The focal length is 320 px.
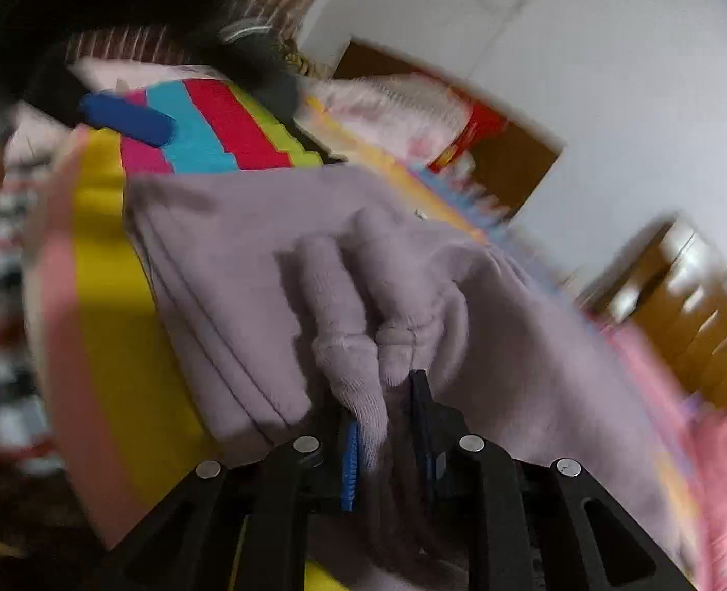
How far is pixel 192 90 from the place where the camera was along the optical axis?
378mm

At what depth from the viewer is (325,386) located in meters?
0.122

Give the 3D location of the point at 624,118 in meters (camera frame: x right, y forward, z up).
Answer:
(1.231, 0.954, 0.883)

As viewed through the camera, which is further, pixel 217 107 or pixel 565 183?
pixel 565 183

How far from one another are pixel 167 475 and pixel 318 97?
5.059 feet

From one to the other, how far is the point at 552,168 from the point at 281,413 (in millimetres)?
1665

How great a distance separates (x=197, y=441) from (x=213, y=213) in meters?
0.128

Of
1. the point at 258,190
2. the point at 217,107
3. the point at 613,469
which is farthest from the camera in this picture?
the point at 217,107

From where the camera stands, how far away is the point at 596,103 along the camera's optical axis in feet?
3.342

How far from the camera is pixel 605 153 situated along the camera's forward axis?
3.564ft

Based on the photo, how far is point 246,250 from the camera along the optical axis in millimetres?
162

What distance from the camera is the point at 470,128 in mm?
1215

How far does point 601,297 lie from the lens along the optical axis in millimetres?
1276

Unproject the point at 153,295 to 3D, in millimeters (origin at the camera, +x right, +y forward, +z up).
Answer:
(-114, 145, 1)

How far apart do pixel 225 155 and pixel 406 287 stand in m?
0.259

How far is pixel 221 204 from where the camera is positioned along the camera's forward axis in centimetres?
17.7

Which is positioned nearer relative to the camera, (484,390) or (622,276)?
(484,390)

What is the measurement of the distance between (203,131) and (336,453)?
37.7 cm

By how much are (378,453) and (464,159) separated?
5.162 ft

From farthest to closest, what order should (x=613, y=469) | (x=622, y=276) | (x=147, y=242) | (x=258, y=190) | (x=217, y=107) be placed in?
(x=622, y=276)
(x=217, y=107)
(x=258, y=190)
(x=147, y=242)
(x=613, y=469)

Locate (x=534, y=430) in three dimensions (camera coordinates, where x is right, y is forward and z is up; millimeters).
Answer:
(73, 113, -58)

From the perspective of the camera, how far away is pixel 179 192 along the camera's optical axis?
16.6 cm

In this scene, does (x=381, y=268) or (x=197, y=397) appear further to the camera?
(x=381, y=268)
